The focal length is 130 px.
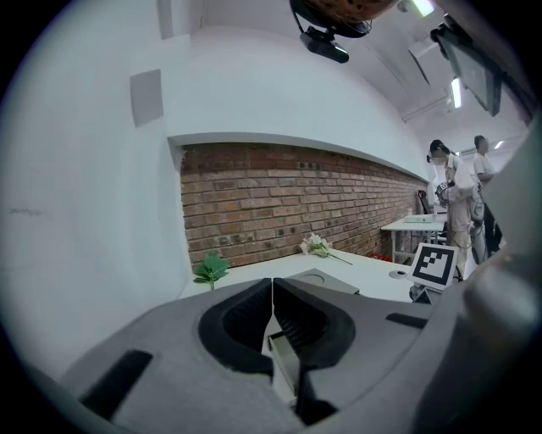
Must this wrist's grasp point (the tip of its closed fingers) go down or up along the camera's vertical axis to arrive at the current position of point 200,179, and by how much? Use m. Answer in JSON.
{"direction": "up", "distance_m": 0.246}

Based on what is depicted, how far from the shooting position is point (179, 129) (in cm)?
43.7

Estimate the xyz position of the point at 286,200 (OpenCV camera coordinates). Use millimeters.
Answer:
(91, -93, 756)

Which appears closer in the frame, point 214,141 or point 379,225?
point 214,141

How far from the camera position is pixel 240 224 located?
2.170 ft

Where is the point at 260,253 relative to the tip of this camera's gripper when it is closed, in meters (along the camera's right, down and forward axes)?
(-0.069, 0.156, 0.576)

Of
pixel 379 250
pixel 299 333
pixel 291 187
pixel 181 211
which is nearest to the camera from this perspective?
pixel 299 333

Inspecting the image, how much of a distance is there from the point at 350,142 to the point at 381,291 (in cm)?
95.5

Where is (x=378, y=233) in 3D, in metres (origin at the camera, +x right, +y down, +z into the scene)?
(1.099, 0.180, 1.075)

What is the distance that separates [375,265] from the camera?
42.1 centimetres

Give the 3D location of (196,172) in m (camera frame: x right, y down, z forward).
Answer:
(-0.398, -0.230, 0.598)

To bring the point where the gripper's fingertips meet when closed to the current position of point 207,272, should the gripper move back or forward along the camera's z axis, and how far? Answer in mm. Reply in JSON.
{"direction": "forward", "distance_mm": 359}

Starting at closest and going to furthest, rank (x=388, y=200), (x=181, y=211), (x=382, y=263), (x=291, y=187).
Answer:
(x=382, y=263) < (x=181, y=211) < (x=291, y=187) < (x=388, y=200)

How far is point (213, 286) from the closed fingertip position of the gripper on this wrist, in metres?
0.465

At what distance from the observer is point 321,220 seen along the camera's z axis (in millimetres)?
830

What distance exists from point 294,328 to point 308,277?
0.322 meters

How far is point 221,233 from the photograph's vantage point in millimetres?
626

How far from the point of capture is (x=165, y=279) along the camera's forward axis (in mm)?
342

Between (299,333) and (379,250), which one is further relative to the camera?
(379,250)

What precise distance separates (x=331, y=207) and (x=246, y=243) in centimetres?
63.9

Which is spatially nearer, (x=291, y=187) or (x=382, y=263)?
(x=382, y=263)

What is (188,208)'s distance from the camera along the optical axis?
1.900 ft

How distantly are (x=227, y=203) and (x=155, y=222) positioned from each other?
350mm

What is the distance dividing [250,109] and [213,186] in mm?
444

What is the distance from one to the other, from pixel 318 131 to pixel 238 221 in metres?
0.725

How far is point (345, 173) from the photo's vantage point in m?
0.945

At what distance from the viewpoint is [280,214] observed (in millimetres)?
738
